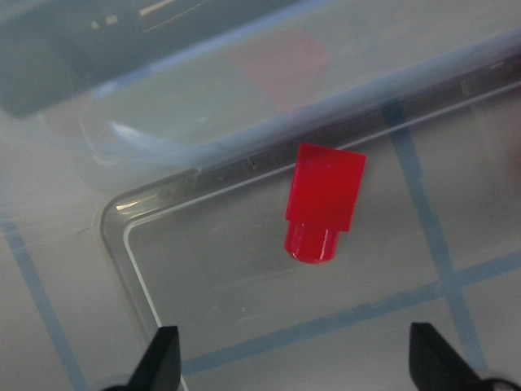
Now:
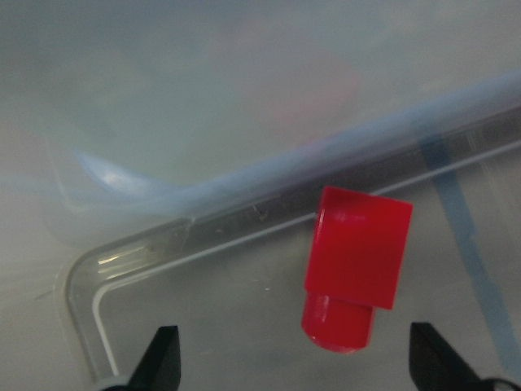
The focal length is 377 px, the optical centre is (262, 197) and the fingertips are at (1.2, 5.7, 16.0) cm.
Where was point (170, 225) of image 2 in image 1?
[182, 174]
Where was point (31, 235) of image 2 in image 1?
[70, 183]
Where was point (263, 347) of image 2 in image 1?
[256, 265]
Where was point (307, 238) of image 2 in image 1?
[290, 182]
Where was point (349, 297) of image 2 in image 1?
[318, 224]
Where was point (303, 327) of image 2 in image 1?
[285, 247]
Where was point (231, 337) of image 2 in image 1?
[231, 259]
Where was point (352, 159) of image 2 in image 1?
[326, 119]
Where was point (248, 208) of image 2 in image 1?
[243, 159]
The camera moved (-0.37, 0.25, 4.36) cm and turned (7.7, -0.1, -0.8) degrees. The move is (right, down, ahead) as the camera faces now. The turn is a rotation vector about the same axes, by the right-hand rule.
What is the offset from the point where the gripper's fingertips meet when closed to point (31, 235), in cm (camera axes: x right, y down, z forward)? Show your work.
Match in image 1: (70, 183)
Lens distortion: small
Without the rotation = (70, 183) rotated by (-7.7, 0.1, 0.8) degrees = (70, 231)
Parallax in x = 70 − 31 = 39 px
Pixels from centre = 70 − 262 = -192 px
Depth = (focal length × move right − pixels from centre × move ahead) / parallax = (377 × (-0.37) − (-192) × 4.36) / 39 = (-139.49 − (-837.12)) / 39 = 697.63 / 39 = 17.9 cm
Right of the camera = (x − centre x) × depth / focal length = (31 − 262) × 17.9 / 377 = -11.0 cm
Down from the camera = (y − centre y) × depth / focal length = (235 − 197) × 17.9 / 377 = 1.8 cm
Offset = (right, down, depth) − fingertips = (-11.0, 1.8, 17.9) − (1.2, 5.7, 16.0) = (-12.2, -3.9, 1.9) cm
Between the fingers? no
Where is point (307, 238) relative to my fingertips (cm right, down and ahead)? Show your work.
Match in image 1: (290, 182)
Lens distortion: small
Without the rotation = (290, 182) rotated by (-7.7, 0.1, 0.8) degrees = (291, 233)
Parallax in x = 291 − 307 = -16 px
Pixels from centre = 291 − 262 = 29 px
Depth = (focal length × move right − pixels from centre × move ahead) / parallax = (377 × (-0.37) − 29 × 4.36) / (-16) = (-139.49 − 126.44) / (-16) = -265.93 / (-16) = 16.6 cm
Right of the camera = (x − centre x) × depth / focal length = (307 − 262) × 16.6 / 377 = 2.0 cm
Down from the camera = (y − centre y) × depth / focal length = (238 − 197) × 16.6 / 377 = 1.8 cm
Offset = (right, down, depth) − fingertips = (2.0, 1.8, 16.6) − (1.2, 5.7, 16.0) = (0.8, -3.9, 0.6) cm
Between the fingers? no
